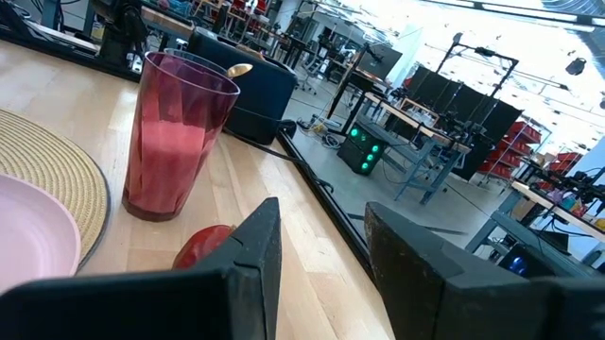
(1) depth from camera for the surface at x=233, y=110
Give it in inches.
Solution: 24.1 inches or so.
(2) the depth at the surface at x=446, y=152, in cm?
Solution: About 358.7 centimeters.
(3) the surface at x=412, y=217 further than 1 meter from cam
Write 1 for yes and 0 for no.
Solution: 1
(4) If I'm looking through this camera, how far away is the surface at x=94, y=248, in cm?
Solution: I'd say 26.7 centimeters.
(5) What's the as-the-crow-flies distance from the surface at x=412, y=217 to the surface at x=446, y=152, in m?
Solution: It's about 0.984 meters.
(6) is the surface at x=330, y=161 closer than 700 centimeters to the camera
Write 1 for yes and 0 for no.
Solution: 1
